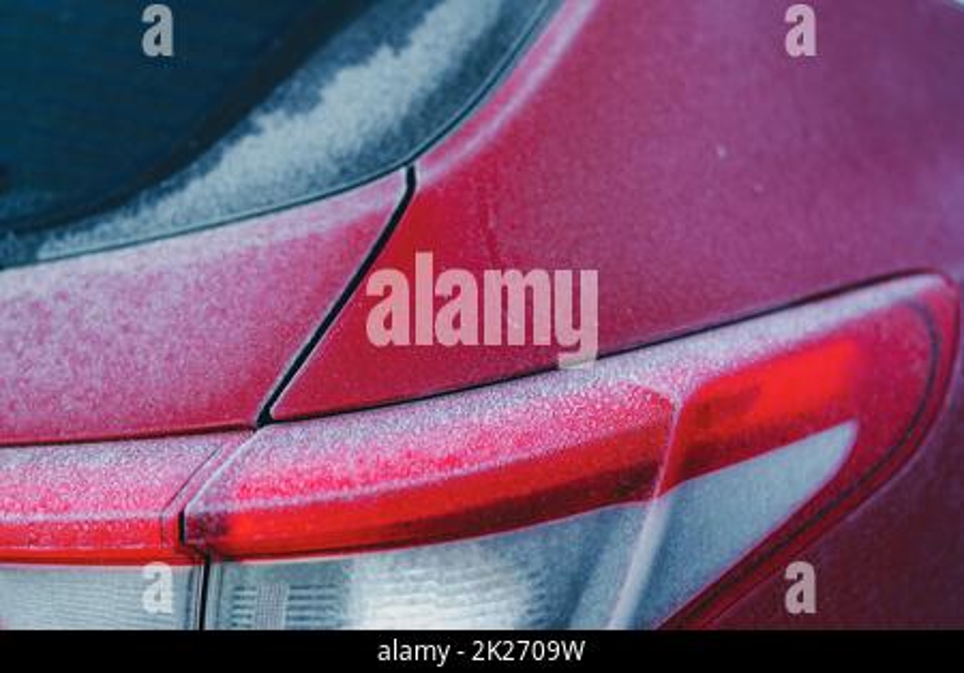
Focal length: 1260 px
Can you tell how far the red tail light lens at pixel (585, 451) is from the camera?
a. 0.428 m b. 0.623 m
b. 0.623 m
